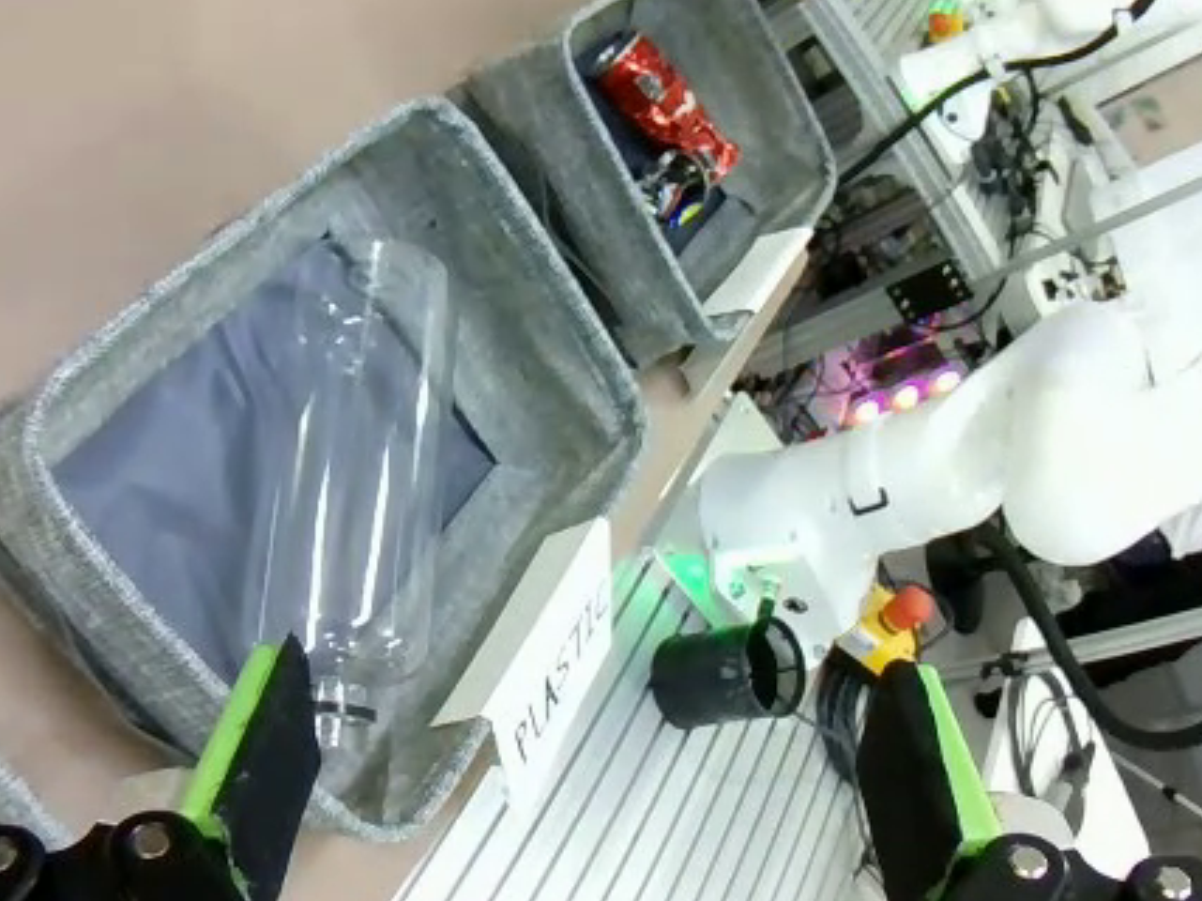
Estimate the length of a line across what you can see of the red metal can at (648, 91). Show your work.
True span ≈ 13.5 cm
Opposite edges: (605, 47), (728, 171)
Span in the image = sqrt((728 - 605)^2 + (171 - 47)^2) = 175 px
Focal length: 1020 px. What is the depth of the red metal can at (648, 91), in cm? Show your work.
Depth = focal length * true span / span in the image = 1020 * 13.5 / 175 = 78.7 cm
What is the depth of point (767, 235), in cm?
75.0
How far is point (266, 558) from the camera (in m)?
0.46
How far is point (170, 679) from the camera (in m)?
0.33
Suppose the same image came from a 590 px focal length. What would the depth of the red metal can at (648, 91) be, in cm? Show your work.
Depth = focal length * true span / span in the image = 590 * 13.5 / 175 = 45.5 cm
